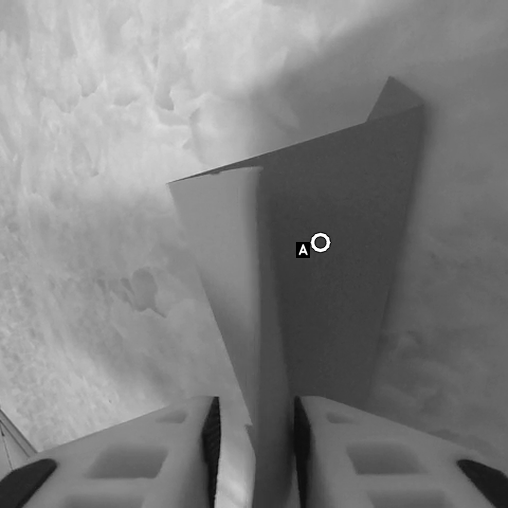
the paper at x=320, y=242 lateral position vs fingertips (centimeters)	2 right
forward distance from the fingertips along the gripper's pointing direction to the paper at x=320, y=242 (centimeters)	4
